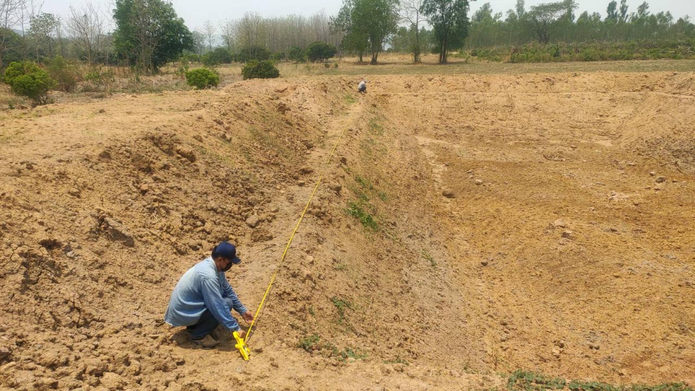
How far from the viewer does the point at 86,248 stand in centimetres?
471

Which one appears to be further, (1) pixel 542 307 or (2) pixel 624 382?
(1) pixel 542 307

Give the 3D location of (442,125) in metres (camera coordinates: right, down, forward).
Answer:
(3.70, -2.71, 16.83)

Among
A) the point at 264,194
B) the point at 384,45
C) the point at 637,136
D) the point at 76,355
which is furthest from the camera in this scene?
the point at 384,45

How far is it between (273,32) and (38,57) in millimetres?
28593

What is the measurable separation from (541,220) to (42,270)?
29.5 feet

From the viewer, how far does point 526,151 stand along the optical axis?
47.5ft

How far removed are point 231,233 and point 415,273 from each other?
316 cm

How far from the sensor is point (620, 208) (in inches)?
393

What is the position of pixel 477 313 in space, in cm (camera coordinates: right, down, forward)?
(205, 185, 684)

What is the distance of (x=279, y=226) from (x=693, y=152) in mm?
11762

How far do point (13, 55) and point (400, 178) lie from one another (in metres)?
19.6

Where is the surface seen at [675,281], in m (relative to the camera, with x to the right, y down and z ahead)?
(5.32, 1.40, 7.04)

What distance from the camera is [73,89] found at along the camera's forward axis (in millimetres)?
14281

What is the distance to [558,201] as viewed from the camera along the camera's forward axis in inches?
412

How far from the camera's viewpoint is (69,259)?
4469mm

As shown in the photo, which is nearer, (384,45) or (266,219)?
(266,219)

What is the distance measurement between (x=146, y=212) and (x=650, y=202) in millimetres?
10731

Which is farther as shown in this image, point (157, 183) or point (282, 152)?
point (282, 152)

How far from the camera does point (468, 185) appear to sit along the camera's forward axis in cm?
1184

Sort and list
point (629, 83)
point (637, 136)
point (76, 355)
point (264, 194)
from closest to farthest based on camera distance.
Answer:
point (76, 355), point (264, 194), point (637, 136), point (629, 83)

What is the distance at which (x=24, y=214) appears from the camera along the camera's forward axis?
4578 mm

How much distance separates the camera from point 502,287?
7566mm
